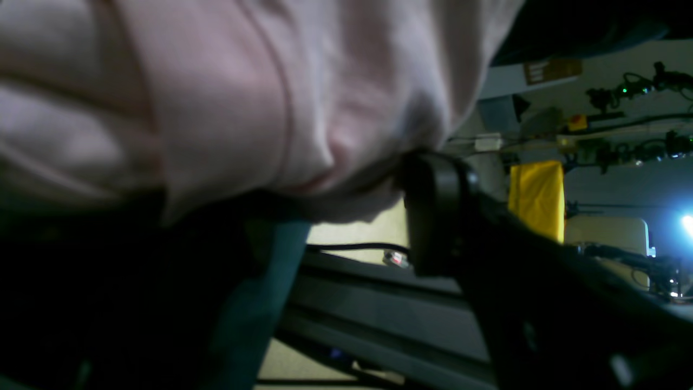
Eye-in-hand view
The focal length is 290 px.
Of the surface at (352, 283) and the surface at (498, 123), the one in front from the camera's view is the surface at (352, 283).
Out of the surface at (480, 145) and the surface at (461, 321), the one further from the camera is the surface at (480, 145).
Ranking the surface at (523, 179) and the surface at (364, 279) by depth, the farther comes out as the surface at (523, 179).
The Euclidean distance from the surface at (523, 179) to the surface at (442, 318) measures 2026 millimeters.
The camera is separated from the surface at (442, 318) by 160 millimeters.
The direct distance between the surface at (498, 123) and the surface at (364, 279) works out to 3339 millimeters.
